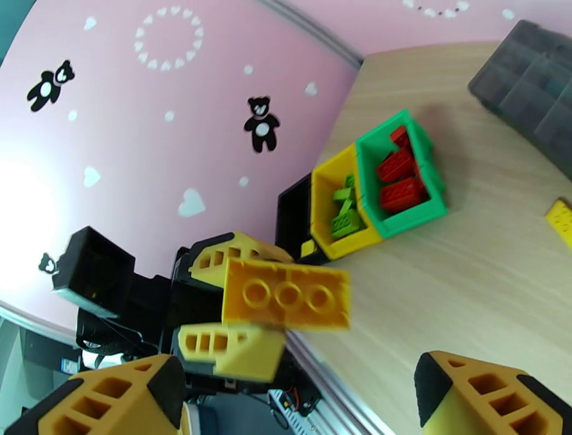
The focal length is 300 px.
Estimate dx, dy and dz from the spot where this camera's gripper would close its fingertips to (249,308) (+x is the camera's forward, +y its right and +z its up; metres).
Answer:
(0.047, -0.024, 0.010)

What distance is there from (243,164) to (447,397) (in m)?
0.725

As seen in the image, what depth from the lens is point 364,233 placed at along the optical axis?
0.493 meters

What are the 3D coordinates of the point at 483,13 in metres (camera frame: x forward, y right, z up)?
(0.340, 0.339, 0.380)

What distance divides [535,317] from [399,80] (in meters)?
0.556

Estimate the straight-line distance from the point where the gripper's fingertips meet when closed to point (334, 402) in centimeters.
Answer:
46.6

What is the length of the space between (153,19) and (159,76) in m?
0.157

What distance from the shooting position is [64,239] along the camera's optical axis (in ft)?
1.876

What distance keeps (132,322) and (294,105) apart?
69.5 centimetres

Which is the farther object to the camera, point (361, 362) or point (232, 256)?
point (361, 362)

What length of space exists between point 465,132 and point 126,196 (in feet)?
2.364

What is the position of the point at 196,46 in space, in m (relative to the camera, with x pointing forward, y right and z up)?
(0.590, -0.237, 0.427)

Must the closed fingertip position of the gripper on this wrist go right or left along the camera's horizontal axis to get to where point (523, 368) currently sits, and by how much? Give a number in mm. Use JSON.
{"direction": "right", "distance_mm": 276}

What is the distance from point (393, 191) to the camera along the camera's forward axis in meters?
0.463

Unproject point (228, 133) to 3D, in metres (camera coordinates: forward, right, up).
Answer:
(0.700, -0.164, 0.224)

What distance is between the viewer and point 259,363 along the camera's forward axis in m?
0.139

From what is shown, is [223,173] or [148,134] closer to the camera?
[148,134]

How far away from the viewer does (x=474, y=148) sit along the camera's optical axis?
403 millimetres

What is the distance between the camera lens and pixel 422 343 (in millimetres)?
382

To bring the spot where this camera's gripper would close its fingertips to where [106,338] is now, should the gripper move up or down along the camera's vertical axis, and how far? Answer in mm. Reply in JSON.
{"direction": "down", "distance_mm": 47}

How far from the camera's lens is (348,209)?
0.556 metres

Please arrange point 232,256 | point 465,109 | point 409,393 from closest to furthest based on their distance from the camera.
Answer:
point 232,256 → point 409,393 → point 465,109

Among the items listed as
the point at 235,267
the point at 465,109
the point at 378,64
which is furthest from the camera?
the point at 378,64

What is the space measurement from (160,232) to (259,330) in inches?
25.30

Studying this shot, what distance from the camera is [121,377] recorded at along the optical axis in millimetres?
68

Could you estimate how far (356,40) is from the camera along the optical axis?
2.236 ft

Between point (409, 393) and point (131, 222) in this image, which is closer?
point (409, 393)
